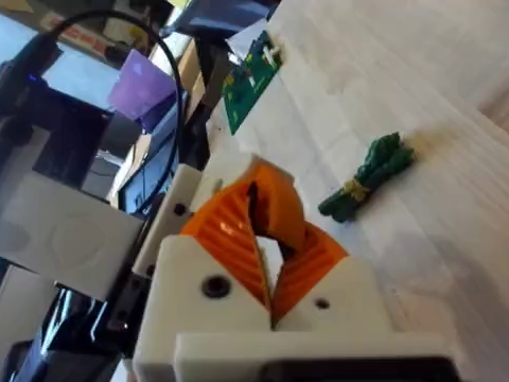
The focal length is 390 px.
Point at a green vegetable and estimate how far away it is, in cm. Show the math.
Pixel: (367, 174)
Edges: (325, 215), (403, 142)
Span in the image = sqrt((403 - 325)**2 + (215 - 142)**2) = 107 px
Physical span ~ 9.8 cm
Depth = focal length * physical span / span in the image = 390 * 9.8 / 107 = 35.7 cm
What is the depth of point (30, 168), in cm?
25.3
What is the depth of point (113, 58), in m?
3.085
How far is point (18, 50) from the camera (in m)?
3.023
